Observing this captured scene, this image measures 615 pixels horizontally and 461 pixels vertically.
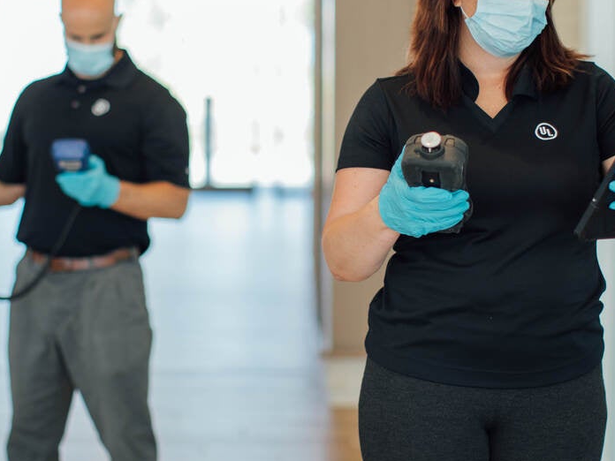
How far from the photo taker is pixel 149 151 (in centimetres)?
257

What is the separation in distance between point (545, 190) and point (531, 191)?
0.07ft

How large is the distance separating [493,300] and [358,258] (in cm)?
20

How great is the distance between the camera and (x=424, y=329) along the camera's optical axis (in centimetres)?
148

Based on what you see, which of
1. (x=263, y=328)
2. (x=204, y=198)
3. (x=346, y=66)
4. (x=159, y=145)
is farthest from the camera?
(x=204, y=198)

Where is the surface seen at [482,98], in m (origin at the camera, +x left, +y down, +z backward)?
(-0.26, -0.20, -1.55)

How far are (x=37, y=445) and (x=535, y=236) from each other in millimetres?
1573

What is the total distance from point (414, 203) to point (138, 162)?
1.43 meters

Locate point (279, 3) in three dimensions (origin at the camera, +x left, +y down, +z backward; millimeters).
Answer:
(397, -3234, -14910)

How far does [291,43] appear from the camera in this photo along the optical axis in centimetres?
1497

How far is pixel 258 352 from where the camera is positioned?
219 inches

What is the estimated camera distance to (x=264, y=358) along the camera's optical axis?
215 inches

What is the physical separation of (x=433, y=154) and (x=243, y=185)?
13.8 m

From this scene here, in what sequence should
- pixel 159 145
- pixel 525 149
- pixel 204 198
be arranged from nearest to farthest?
1. pixel 525 149
2. pixel 159 145
3. pixel 204 198

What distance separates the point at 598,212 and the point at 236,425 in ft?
10.1

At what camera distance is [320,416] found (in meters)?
4.42

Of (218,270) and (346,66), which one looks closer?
(346,66)

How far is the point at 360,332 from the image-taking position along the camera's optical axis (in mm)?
4689

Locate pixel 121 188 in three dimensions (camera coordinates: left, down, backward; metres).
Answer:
(0.43, -0.10, -2.45)

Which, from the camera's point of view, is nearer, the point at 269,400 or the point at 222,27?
the point at 269,400

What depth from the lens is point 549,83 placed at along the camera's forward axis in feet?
4.98

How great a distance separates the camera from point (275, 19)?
588 inches

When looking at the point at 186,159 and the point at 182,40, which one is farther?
the point at 182,40
